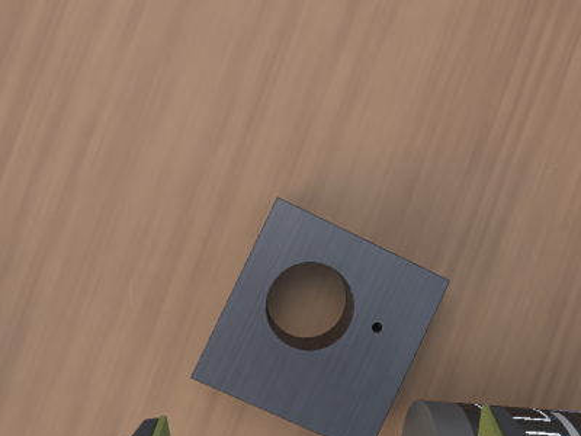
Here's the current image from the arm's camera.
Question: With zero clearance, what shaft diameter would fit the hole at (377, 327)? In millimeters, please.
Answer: Approximately 5mm

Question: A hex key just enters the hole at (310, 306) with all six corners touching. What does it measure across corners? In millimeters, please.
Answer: Approximately 38mm

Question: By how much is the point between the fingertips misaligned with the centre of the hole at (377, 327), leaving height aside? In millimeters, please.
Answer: Approximately 33mm

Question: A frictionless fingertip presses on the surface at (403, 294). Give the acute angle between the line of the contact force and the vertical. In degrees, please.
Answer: Approximately 0 deg

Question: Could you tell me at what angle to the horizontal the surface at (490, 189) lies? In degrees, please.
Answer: Approximately 0 deg

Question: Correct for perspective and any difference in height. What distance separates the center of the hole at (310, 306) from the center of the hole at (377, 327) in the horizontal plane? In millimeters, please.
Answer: Approximately 30mm

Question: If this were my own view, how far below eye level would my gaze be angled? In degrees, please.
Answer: Approximately 88 deg

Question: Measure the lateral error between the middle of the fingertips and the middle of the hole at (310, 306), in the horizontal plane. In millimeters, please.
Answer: Approximately 10mm

